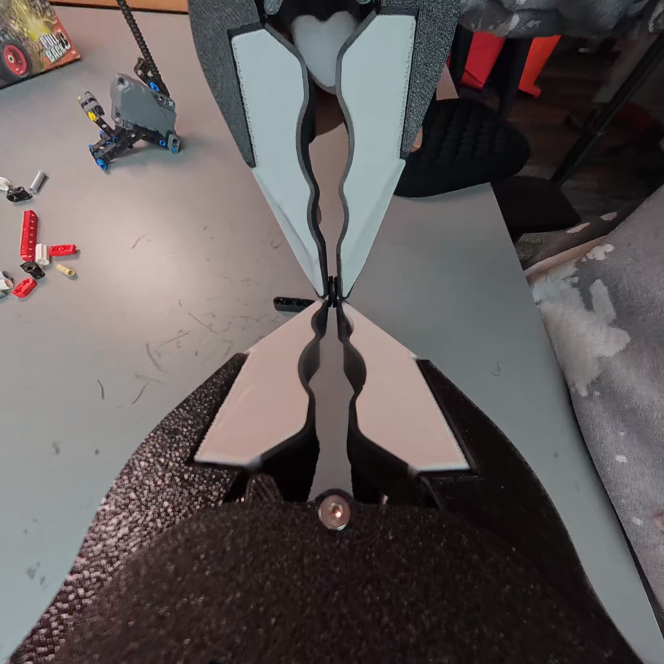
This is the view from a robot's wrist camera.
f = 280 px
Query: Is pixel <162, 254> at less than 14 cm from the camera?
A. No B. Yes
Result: A. No
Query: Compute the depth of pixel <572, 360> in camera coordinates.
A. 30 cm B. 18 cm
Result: B. 18 cm
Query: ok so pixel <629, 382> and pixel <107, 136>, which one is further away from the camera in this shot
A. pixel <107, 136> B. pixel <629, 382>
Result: A. pixel <107, 136>
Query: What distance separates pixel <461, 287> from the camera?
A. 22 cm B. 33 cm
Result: A. 22 cm
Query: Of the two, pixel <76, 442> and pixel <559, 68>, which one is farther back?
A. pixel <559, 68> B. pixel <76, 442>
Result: A. pixel <559, 68>
